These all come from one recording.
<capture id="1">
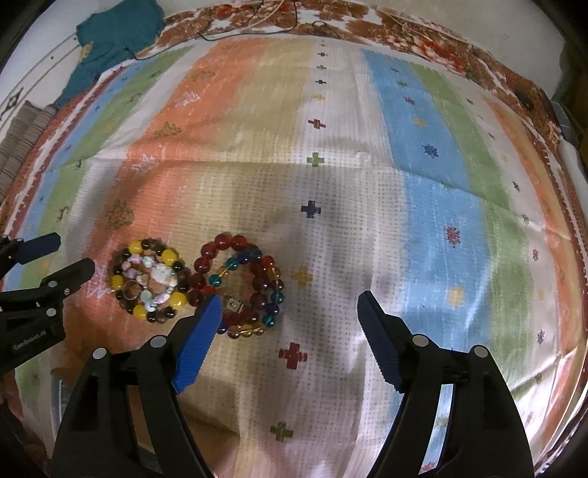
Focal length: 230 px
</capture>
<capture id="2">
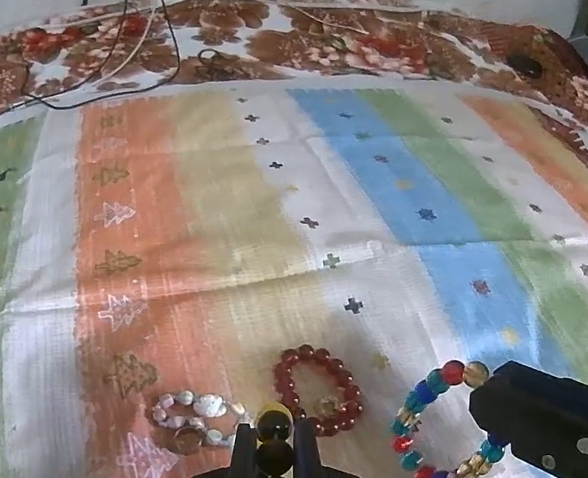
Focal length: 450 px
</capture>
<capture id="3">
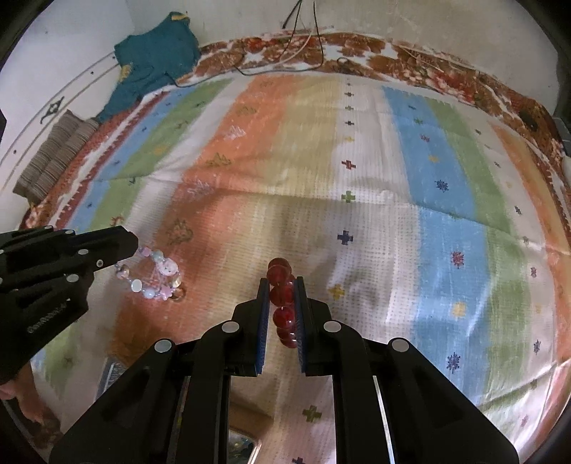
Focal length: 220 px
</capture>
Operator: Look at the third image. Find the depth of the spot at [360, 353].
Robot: 63 mm.
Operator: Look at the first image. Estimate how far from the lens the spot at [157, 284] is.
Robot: 159 mm.
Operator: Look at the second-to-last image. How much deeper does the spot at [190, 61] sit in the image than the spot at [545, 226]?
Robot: 216 mm.
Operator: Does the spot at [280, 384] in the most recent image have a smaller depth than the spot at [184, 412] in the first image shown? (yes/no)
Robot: No.
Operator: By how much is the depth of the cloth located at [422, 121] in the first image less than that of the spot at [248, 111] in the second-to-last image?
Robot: 385 mm.
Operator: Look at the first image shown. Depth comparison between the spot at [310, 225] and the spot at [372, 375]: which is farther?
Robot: The spot at [310, 225].
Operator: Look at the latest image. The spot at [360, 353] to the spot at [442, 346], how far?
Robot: 171 mm.
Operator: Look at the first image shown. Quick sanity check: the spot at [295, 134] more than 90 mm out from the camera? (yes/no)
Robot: Yes.
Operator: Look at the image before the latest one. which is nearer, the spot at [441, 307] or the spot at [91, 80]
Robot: The spot at [441, 307].
